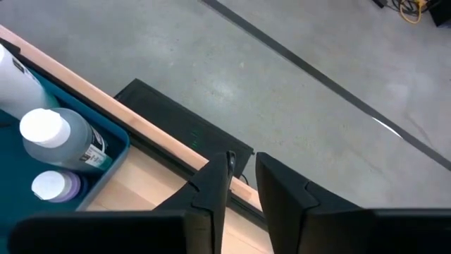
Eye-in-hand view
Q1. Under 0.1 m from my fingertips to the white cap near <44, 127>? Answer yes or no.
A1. No.

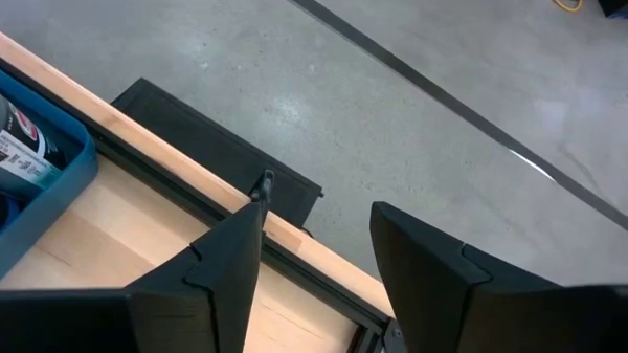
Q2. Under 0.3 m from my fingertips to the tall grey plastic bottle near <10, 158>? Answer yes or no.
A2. Yes.

